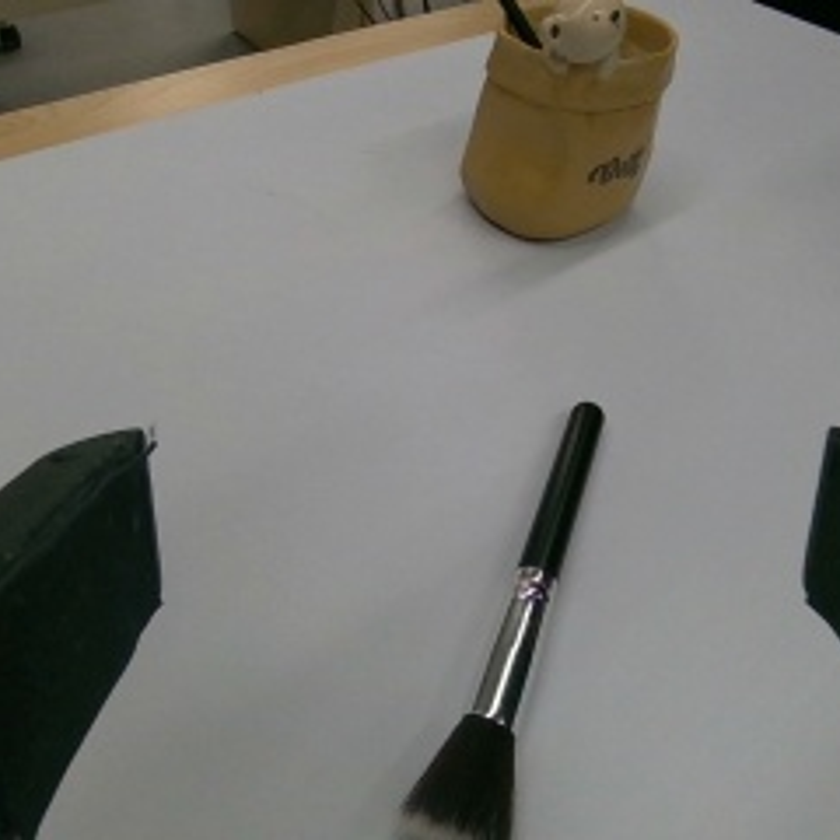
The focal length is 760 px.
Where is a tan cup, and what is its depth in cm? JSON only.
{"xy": [558, 148], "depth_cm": 30.5}
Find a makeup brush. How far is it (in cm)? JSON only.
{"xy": [456, 806], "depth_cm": 16.1}
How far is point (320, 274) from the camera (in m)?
0.314
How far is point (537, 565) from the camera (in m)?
0.211
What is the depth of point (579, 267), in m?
0.326
